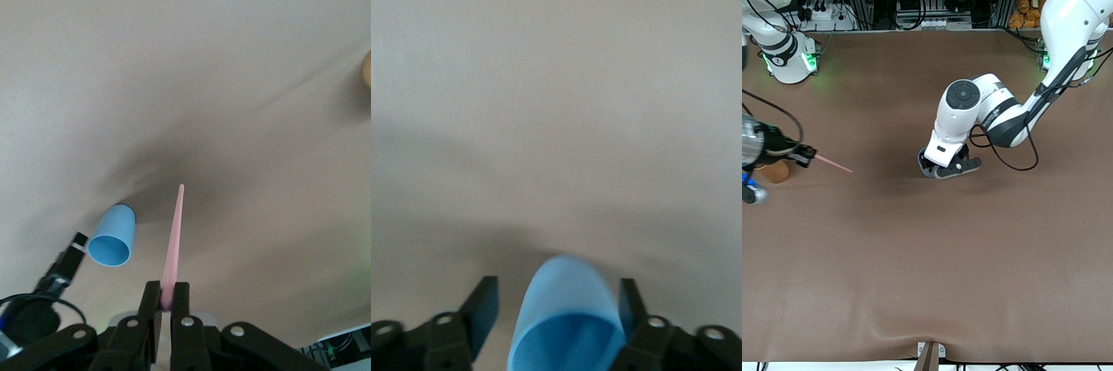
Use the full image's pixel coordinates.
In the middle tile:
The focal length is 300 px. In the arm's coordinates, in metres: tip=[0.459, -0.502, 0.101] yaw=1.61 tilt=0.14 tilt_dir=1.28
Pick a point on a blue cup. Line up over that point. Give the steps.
Blue cup: pixel (563, 321)
Spot straight below the gripper: (550, 243)
Offset right in the image ~ 0.008 m
Offset up in the image ~ -0.055 m
Image right, in the arm's axes = (cos(yaw), sin(yaw)) = (cos(1.61), sin(1.61)) = (-0.039, 0.999)
Image up, in the arm's axes = (-sin(yaw), cos(yaw)) = (-0.999, -0.039)
Move = offset right * image right + offset up * image up = 0.008 * (-0.039, 0.999) + (-0.055) * (-0.999, -0.039) = (0.055, 0.010) m
Goal = tip + move = (0.459, -0.502) + (0.055, 0.010) = (0.514, -0.492) m
Length of the move = sqrt(0.055**2 + 0.010**2) = 0.056 m
Lined up before moving (within 0.02 m)? 0.056 >= 0.02, so no
